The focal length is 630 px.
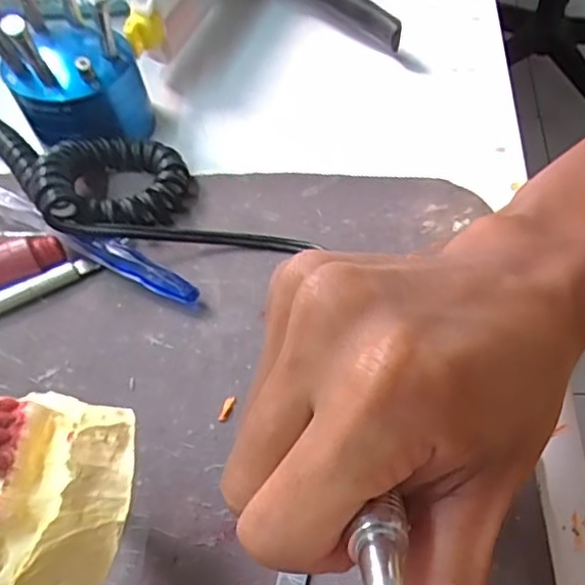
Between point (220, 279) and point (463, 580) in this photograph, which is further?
point (220, 279)

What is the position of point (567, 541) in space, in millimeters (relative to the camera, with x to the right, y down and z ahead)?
(100, 91, 206)

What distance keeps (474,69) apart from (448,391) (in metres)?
0.311

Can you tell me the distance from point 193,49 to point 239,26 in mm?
39

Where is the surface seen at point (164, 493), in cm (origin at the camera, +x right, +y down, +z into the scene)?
(-4.5, 7.5, 23.6)

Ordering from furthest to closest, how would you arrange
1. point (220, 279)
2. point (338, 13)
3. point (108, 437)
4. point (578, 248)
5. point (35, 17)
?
1. point (338, 13)
2. point (35, 17)
3. point (220, 279)
4. point (578, 248)
5. point (108, 437)

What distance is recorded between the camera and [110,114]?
35.0cm

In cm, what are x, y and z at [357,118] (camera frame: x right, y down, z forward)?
(4.5, -10.7, 42.5)

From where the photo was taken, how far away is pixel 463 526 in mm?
137

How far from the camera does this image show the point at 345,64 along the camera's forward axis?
0.420m

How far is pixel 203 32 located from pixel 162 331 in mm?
223

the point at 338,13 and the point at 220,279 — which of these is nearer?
the point at 220,279

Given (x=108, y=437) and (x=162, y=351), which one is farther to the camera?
(x=162, y=351)

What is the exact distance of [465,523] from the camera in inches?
5.40

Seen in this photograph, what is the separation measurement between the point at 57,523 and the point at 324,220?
19.2 centimetres

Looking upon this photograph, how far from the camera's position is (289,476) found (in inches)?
5.17

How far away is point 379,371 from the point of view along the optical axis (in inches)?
4.84

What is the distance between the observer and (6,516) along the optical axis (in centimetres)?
16.0

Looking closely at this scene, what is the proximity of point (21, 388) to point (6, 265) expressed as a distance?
5.4 cm

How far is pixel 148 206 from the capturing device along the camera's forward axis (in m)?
0.316

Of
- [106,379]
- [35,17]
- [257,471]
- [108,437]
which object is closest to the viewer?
[257,471]

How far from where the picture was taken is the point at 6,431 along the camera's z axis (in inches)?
6.64
